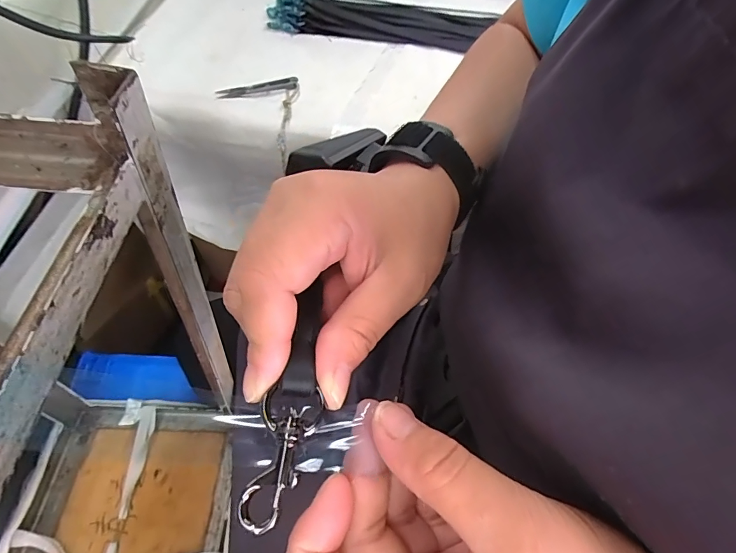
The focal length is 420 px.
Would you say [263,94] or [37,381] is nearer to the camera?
[37,381]

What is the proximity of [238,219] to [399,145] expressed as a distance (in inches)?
21.00

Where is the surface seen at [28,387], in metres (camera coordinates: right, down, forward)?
(-0.108, 0.035, 0.133)

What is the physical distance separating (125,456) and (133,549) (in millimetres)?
111

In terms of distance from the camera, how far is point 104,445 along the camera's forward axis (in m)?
0.560

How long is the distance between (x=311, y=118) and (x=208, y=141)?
138mm

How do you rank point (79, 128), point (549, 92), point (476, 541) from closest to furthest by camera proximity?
point (476, 541) < point (549, 92) < point (79, 128)

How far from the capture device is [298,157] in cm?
23.0

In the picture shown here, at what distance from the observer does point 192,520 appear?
0.518m

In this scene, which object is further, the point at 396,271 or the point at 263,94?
the point at 263,94

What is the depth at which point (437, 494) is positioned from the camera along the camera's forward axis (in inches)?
4.91

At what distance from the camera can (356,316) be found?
0.156 m

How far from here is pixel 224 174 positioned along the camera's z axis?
619 mm

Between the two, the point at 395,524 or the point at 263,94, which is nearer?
the point at 395,524

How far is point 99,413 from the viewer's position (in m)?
0.576

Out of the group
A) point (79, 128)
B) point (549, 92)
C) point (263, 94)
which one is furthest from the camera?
point (263, 94)

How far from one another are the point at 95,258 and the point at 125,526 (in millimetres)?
503

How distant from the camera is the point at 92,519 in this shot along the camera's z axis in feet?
1.673

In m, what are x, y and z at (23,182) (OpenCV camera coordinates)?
(-0.167, -0.045, 0.202)

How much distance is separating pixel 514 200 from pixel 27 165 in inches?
9.38

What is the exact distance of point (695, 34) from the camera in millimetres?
127

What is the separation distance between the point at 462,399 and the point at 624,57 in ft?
0.595

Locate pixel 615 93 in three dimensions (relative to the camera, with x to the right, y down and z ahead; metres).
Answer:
(0.089, -0.066, 0.150)
